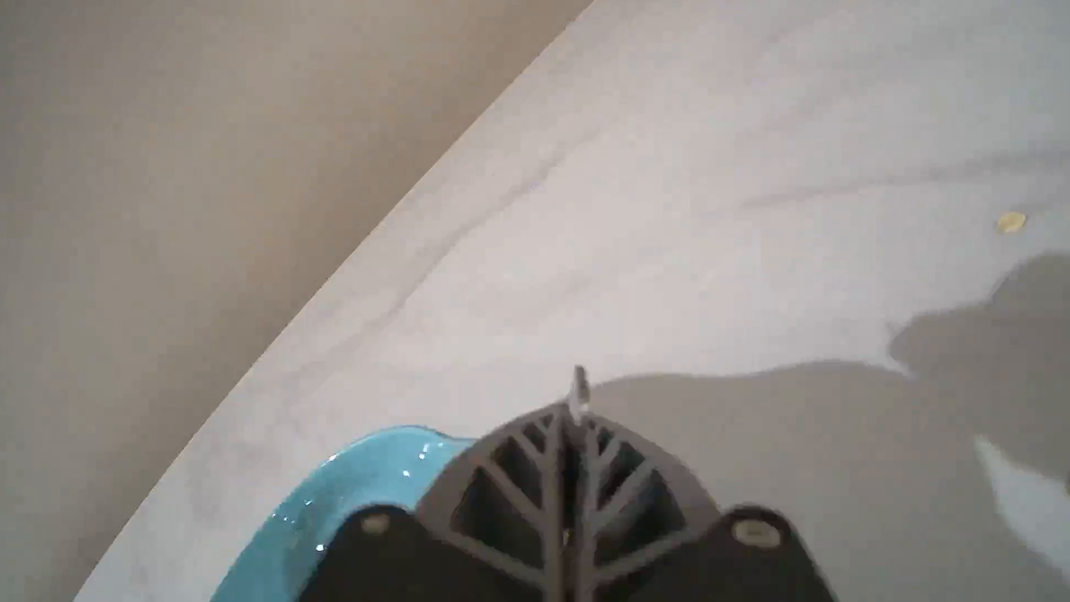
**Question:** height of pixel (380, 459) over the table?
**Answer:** 4.2 cm.

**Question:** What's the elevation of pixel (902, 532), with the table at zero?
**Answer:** 0.0 cm.

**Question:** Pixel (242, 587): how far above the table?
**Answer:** 4.4 cm.

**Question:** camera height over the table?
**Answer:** 13.0 cm.

